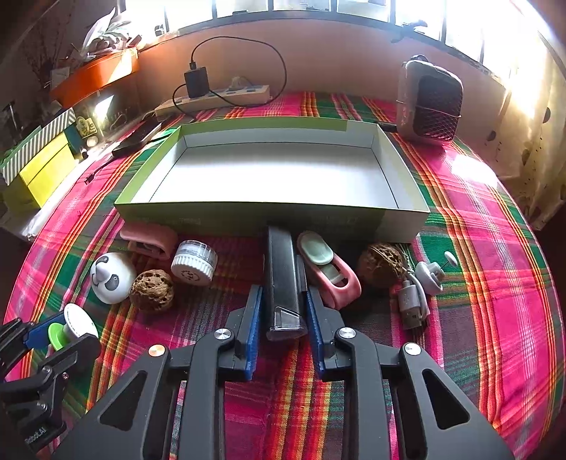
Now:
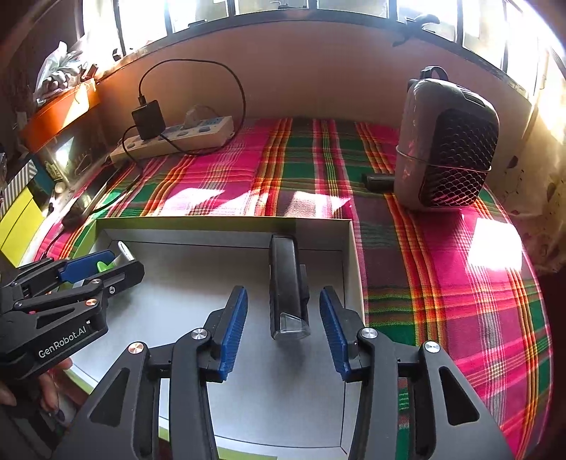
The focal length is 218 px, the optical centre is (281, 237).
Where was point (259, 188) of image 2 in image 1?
hidden
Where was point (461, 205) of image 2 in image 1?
[443, 140]
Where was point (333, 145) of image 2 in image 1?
[350, 108]
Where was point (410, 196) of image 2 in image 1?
[407, 129]
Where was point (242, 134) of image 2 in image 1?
[279, 98]
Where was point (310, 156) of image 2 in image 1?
[336, 111]
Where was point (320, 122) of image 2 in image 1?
[336, 96]
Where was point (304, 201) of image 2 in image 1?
hidden
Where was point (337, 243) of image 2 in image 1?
[369, 141]
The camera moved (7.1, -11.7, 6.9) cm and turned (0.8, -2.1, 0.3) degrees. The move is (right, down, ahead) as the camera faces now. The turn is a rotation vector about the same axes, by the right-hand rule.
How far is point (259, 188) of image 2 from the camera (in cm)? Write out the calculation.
In image 1: hidden, so can't triangulate
Depth ≈ 22.5 cm
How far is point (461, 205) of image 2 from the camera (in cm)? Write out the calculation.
In image 1: (443, 140)
Lens distortion: too large to triangulate
Depth ≈ 16.9 cm
